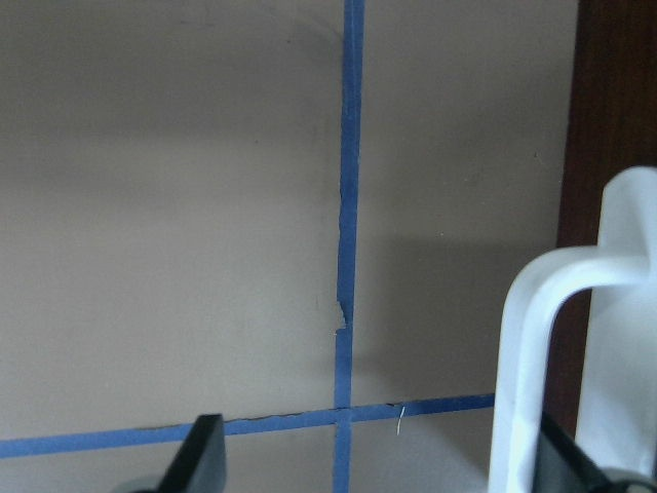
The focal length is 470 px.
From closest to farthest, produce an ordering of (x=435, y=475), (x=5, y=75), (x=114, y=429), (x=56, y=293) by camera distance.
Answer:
1. (x=5, y=75)
2. (x=56, y=293)
3. (x=114, y=429)
4. (x=435, y=475)

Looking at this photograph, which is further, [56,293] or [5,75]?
[56,293]

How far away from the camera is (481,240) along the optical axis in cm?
27.5

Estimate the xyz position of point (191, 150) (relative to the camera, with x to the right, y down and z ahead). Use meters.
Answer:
(-0.069, -0.045, 0.230)

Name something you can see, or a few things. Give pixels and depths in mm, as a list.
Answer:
- handle [534,340]: 147 mm

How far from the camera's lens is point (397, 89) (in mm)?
246

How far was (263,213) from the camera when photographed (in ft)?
0.801

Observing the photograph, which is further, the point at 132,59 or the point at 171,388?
the point at 171,388

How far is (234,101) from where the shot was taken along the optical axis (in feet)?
0.752

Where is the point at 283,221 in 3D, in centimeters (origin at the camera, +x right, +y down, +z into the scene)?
(-2.6, -1.2, 24.7)

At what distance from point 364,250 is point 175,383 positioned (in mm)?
125

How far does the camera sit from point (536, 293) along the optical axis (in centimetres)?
15.3

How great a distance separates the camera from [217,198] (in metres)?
0.237

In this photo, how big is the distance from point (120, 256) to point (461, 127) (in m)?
0.189

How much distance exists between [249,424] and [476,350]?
0.465ft

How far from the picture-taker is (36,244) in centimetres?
22.4

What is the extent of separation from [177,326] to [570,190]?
230 millimetres

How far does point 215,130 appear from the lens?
230 mm
